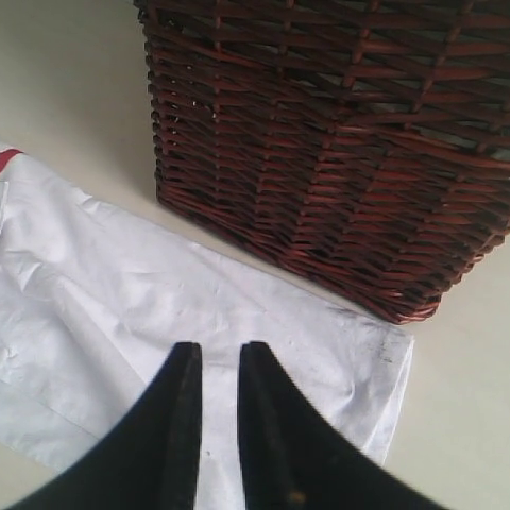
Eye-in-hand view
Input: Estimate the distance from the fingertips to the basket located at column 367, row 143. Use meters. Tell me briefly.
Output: roughly 0.234 m
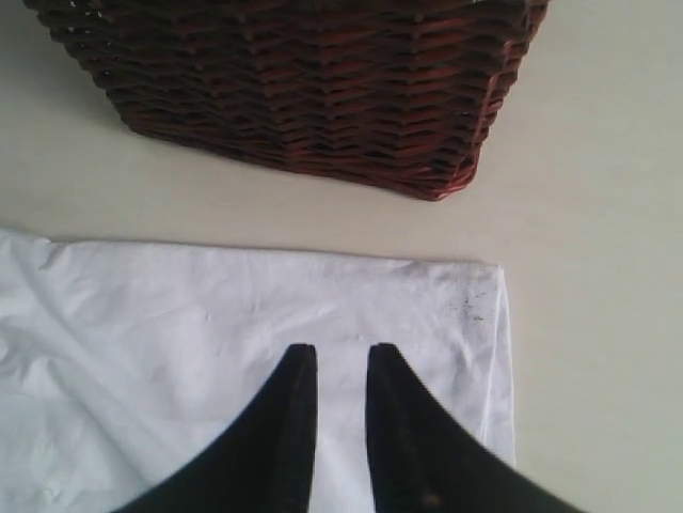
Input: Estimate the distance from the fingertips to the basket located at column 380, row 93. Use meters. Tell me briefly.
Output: roughly 0.195 m
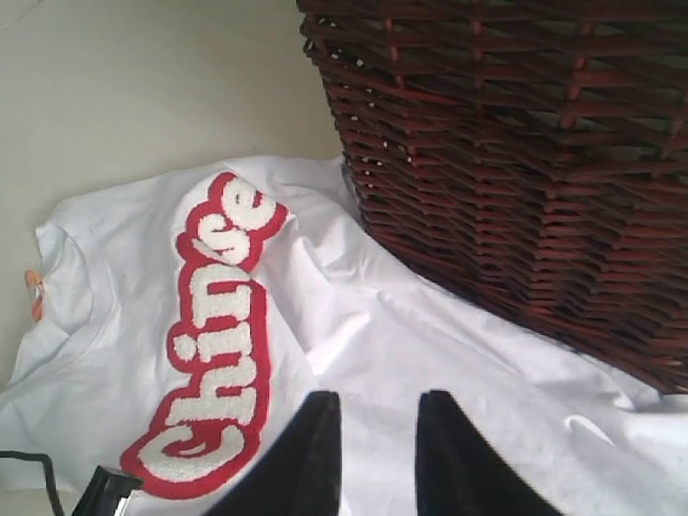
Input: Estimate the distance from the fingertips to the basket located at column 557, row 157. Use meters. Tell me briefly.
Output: roughly 0.183 m
